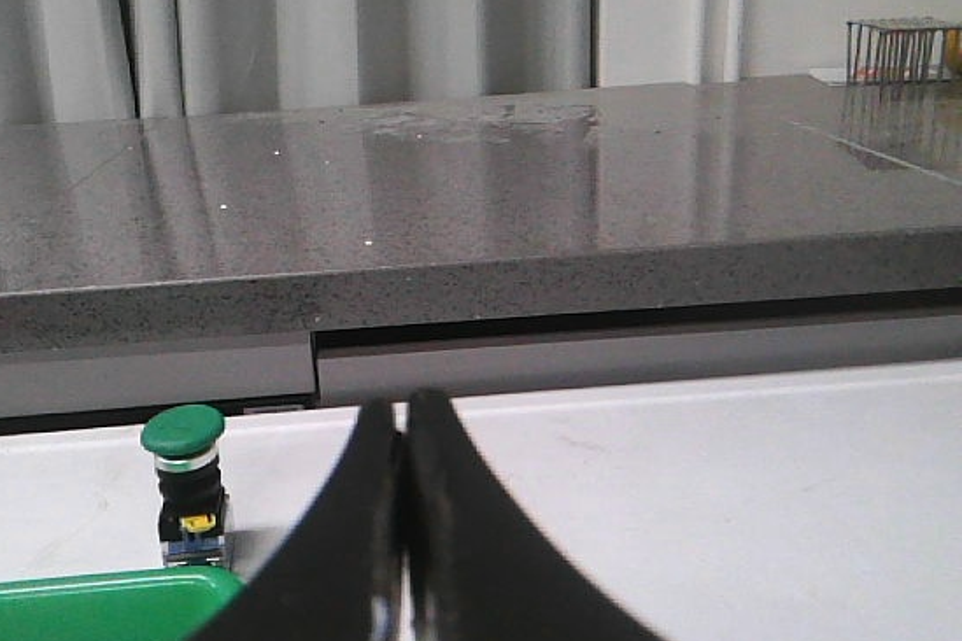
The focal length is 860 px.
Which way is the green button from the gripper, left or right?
left
